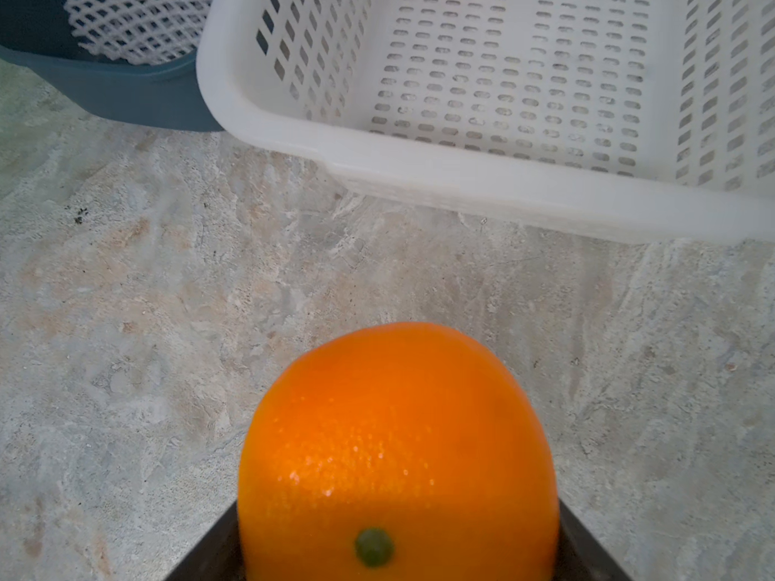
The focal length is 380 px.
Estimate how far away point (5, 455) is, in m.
0.227
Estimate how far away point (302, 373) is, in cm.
7.8
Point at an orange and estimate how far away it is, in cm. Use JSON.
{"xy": [397, 470], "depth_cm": 6.6}
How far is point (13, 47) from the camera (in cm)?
21.6
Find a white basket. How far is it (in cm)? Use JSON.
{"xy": [735, 71], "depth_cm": 19.5}
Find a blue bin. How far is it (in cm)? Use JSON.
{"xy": [19, 18], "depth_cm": 22.7}
